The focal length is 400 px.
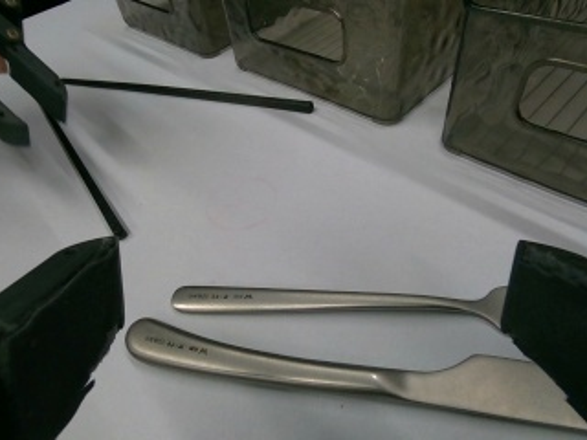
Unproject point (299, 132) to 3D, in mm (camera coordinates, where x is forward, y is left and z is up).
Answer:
(251, -4, 55)

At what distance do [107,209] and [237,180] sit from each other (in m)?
0.08

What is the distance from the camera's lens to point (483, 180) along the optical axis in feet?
0.68

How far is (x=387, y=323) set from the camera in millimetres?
162

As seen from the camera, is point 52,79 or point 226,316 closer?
point 226,316

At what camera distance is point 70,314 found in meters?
0.06

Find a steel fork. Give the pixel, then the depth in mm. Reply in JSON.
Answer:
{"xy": [323, 299], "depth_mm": 168}

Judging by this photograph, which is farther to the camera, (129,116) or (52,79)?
(129,116)

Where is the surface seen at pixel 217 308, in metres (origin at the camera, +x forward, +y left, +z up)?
(0.172, 0.033, -0.039)

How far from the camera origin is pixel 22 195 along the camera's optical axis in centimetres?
24.6

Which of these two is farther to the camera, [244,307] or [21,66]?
[21,66]

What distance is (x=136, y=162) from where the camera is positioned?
0.832ft

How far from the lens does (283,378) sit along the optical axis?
148mm

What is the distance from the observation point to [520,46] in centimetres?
16.6

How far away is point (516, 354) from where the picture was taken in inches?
5.84

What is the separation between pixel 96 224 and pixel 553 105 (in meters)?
0.27

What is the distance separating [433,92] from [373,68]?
0.06m

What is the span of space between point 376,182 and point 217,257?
92 mm
